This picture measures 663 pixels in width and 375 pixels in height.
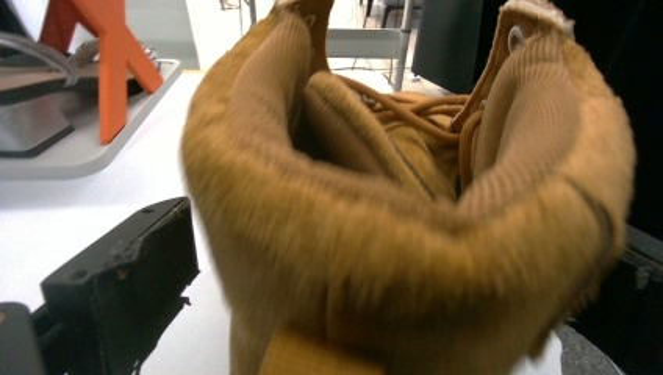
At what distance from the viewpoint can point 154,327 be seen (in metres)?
0.07

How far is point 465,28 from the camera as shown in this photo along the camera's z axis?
58.71 inches

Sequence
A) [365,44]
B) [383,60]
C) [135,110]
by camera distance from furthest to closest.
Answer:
[383,60], [365,44], [135,110]

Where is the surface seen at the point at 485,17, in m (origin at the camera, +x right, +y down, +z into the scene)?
(0.610, -0.667, 1.330)

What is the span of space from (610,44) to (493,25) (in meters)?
0.47

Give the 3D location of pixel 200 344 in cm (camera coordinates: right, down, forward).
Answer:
(-6.5, 7.9, 16.8)

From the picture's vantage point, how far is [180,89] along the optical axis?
40.7 cm

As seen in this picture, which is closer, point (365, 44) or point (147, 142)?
point (147, 142)

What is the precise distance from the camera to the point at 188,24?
1549 millimetres

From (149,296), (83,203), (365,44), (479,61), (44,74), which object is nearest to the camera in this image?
(149,296)

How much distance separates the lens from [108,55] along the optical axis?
28.4cm

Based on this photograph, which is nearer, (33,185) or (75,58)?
(33,185)

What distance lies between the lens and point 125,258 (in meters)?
0.06

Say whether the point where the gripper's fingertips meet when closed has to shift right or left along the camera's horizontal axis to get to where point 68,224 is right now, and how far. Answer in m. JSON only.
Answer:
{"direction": "left", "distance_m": 0.187}

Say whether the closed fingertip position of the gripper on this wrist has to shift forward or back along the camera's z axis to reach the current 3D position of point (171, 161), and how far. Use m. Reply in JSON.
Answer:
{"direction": "forward", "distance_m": 0.178}

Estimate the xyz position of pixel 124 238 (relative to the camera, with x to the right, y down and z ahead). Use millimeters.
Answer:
(-40, 10, 66)

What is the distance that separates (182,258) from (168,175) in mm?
220

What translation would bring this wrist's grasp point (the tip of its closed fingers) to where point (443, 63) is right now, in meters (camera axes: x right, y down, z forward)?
(0.569, -0.642, 1.627)

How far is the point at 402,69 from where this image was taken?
1747 millimetres

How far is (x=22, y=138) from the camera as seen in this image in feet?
0.86

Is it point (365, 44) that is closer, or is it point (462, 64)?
point (462, 64)

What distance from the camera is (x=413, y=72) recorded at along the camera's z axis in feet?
6.48

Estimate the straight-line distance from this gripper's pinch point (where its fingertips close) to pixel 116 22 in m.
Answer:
0.31

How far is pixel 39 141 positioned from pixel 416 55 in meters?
1.91

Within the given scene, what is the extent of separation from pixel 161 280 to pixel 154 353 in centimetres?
12.2

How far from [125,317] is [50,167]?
27.0 centimetres

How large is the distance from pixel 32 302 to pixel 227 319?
4.21 inches
